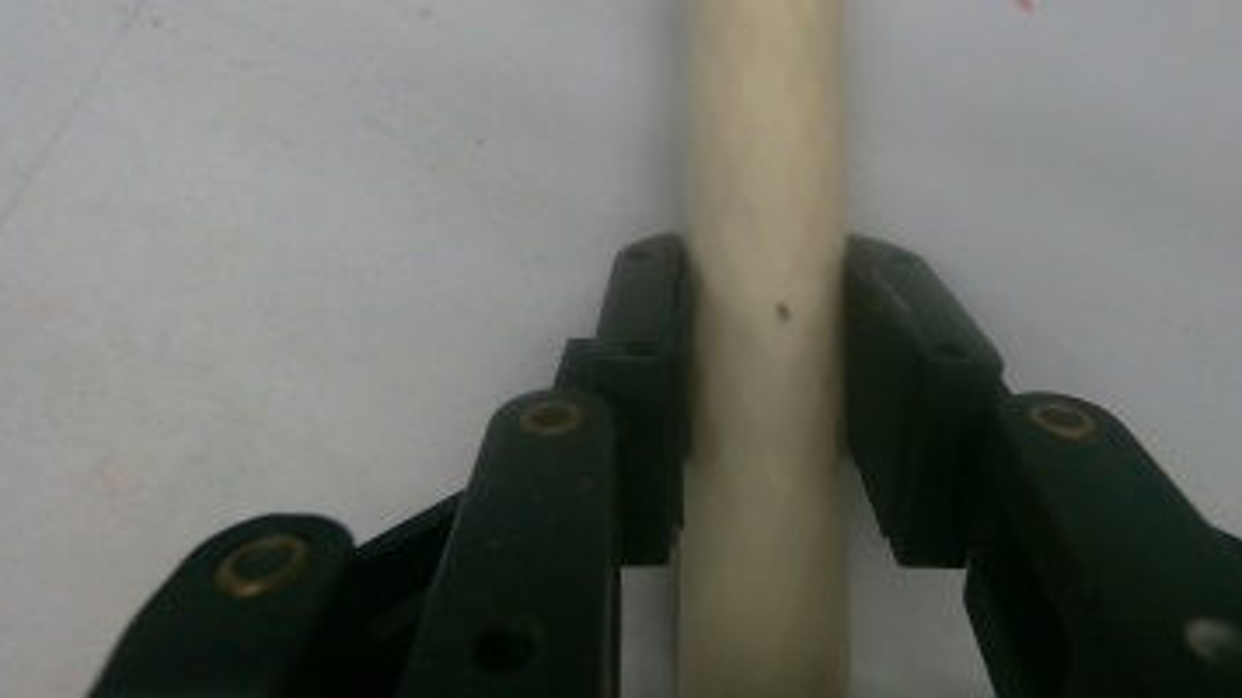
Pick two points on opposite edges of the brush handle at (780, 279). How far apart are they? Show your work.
Real span ~ 1.7 cm
Edge pixels: (692, 279), (839, 279)
Span in the image = 839 - 692 = 147 px
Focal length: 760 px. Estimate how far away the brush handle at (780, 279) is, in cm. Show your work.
Depth = focal length * real span / span in the image = 760 * 1.7 / 147 = 8.8 cm
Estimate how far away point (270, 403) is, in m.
0.106
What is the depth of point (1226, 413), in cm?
11.4
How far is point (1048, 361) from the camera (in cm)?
11.4
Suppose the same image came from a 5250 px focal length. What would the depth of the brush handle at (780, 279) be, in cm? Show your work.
Depth = focal length * real span / span in the image = 5250 * 1.7 / 147 = 60.7 cm
